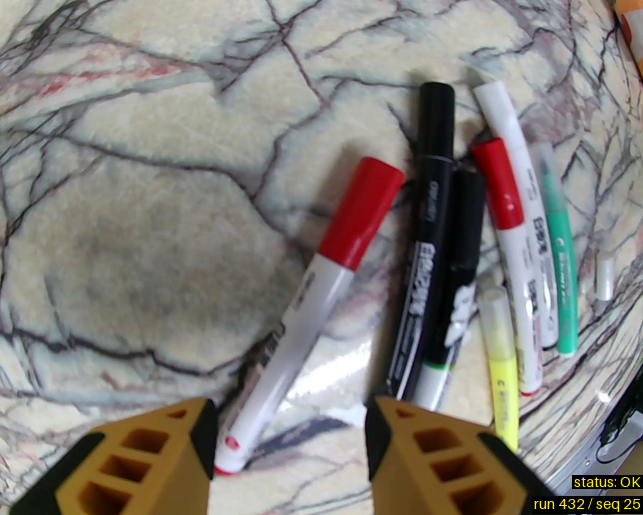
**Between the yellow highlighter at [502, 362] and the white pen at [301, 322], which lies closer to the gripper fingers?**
the white pen

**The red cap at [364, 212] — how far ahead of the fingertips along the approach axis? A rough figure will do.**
4 centimetres

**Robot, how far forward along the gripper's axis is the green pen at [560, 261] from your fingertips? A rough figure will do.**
5 centimetres

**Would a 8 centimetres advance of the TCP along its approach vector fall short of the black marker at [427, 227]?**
no

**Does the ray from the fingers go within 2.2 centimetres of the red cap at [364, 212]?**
no

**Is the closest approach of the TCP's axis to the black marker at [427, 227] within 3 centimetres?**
no

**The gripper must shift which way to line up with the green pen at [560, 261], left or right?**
right

